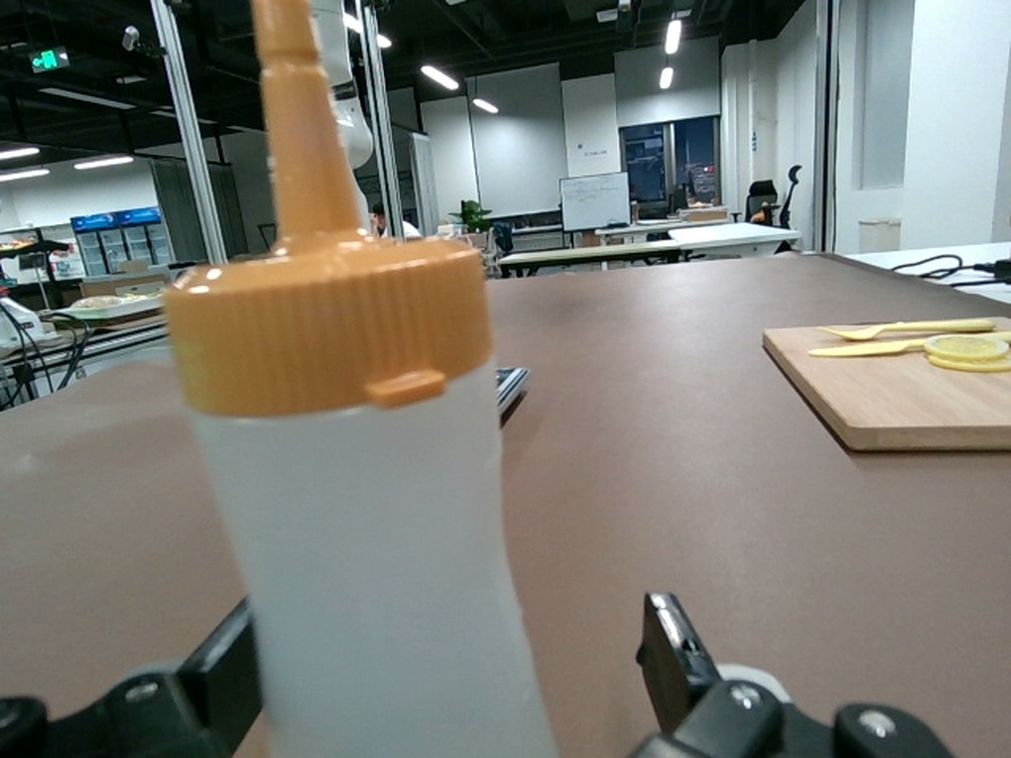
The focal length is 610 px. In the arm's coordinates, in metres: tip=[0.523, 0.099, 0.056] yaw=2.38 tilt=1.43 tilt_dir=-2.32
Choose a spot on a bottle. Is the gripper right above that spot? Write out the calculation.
Bottle: pixel (373, 520)
Spot straight below the gripper: below the image
Offset right in the image ≈ -0.003 m
Offset up in the image ≈ -0.065 m, ignoring height (the point only appears above the landing spot because of the viewpoint)
Image right, in the arm's axes = (cos(yaw), sin(yaw)) = (cos(2.38), sin(2.38)) = (-0.724, 0.690)
Image up, in the arm's axes = (-sin(yaw), cos(yaw)) = (-0.690, -0.724)
Move = offset right * image right + offset up * image up = -0.003 * (-0.724, 0.690) + (-0.065) * (-0.690, -0.724) = (0.047, 0.045) m
Target = tip + move = (0.523, 0.099) + (0.047, 0.045) = (0.570, 0.144) m
Length of the move = sqrt(0.047^2 + 0.045^2) = 0.065 m
Lined up (within 0.02 m)? 0.065 >= 0.02, so no
